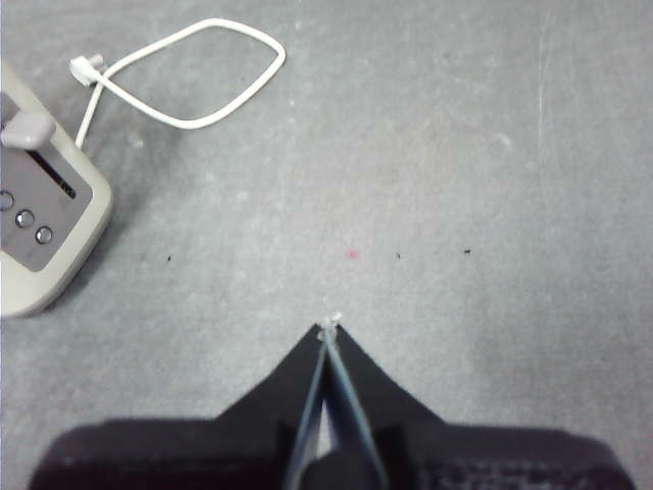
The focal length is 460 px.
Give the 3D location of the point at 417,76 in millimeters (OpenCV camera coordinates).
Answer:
(86, -173, 476)

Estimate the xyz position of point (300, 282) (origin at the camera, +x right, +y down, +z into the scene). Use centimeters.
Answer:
(-2.7, 3.1, 36.5)

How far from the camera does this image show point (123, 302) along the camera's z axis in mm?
380

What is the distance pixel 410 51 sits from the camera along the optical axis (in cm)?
49.9

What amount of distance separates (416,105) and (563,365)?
0.272m

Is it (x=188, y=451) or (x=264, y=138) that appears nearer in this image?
(x=188, y=451)

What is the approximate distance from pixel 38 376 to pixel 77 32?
1.643ft

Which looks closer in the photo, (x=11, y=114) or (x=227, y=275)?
(x=11, y=114)

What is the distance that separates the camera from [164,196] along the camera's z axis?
439mm

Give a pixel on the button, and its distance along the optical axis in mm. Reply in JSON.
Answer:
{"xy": [6, 201], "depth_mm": 314}

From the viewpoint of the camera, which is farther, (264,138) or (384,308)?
(264,138)

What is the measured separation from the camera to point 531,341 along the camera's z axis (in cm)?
31.1

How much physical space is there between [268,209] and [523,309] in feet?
0.734

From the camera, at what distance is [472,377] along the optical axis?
304 millimetres

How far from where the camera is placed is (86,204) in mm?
381

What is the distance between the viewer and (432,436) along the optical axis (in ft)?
0.187

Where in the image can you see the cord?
(191, 125)

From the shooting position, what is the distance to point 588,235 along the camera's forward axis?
1.137ft

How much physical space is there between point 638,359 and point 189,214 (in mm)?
365
